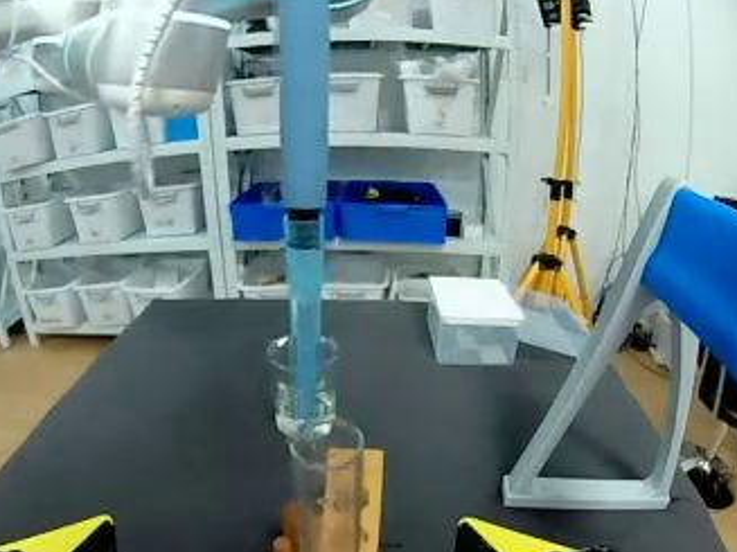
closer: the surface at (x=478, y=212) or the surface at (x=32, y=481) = surface at (x=32, y=481)
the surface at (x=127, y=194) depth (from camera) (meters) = 1.93
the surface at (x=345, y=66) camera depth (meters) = 2.04
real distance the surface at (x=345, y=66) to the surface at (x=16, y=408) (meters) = 2.11
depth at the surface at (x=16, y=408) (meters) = 1.57
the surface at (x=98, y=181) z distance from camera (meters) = 2.25
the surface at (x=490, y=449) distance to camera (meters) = 0.42
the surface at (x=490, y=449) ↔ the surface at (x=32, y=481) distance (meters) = 0.44
